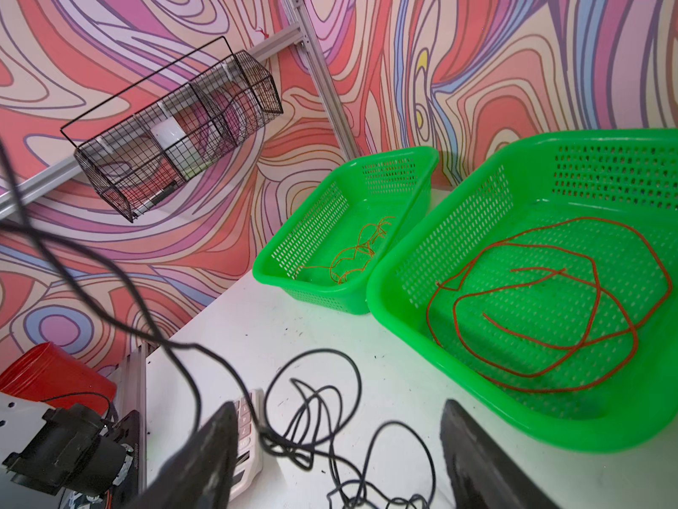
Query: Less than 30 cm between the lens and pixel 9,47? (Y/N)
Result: N
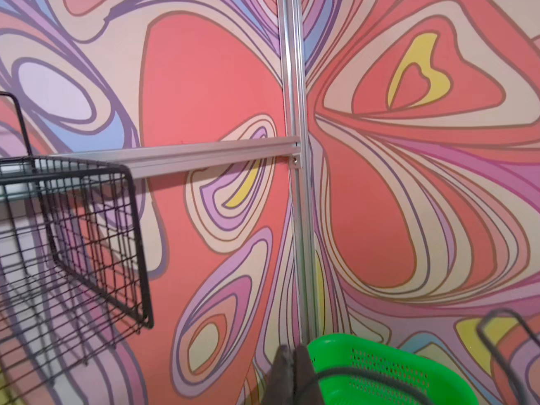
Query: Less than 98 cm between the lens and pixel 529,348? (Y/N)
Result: Y
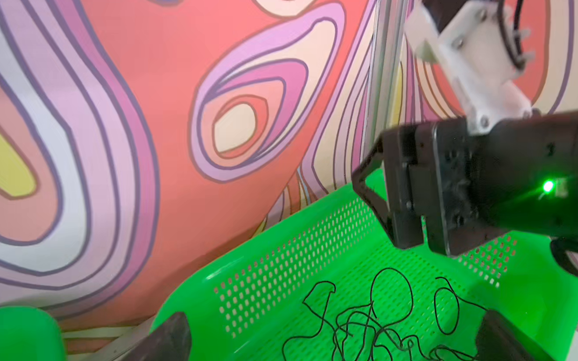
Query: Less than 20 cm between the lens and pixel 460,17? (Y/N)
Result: Y
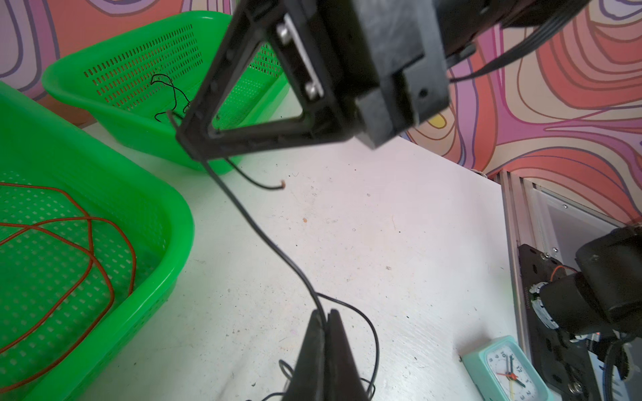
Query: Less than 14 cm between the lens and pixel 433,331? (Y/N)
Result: N
